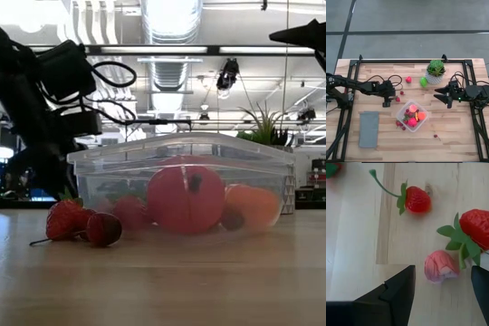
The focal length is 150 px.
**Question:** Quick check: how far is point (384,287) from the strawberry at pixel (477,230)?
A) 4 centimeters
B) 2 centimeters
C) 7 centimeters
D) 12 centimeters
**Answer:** C

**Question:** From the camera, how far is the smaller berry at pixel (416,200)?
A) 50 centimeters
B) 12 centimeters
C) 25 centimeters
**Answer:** B

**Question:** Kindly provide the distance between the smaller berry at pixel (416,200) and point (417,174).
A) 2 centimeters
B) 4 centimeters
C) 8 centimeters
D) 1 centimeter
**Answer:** B

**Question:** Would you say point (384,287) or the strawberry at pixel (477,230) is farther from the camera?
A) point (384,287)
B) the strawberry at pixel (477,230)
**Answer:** B

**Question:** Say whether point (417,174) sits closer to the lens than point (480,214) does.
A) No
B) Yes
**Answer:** A

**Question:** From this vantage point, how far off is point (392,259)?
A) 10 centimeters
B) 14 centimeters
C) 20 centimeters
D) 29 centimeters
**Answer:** B

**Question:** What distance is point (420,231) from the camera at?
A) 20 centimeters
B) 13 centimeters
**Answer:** B

